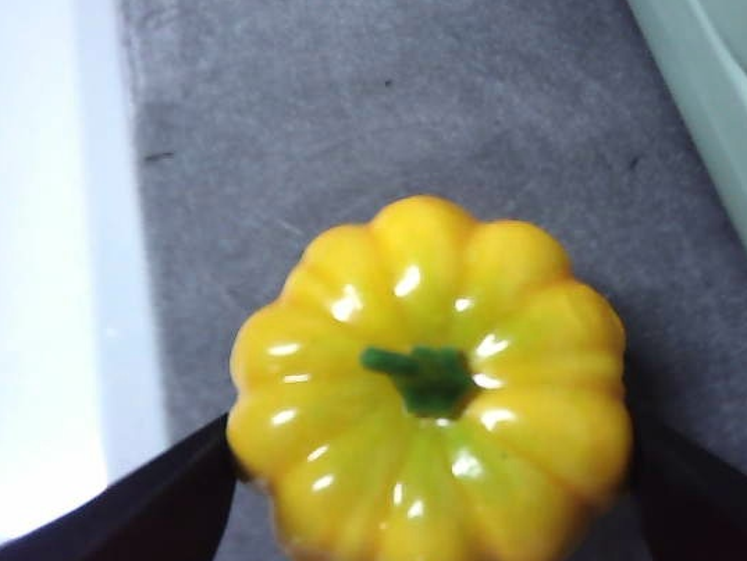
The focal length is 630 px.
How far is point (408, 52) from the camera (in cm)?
20.0
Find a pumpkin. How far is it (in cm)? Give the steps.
Location: (433, 396)
Edges: (266, 488), (615, 313)
Size in pixels = sqrt((615 - 266)**2 + (488 - 313)**2) = 390 px
Real size ~ 6.6 cm
Depth = focal length * real size / size in pixels = 630 * 6.6 / 390 = 10.7 cm
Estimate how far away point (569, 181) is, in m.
0.177
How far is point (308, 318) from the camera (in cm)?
10.9
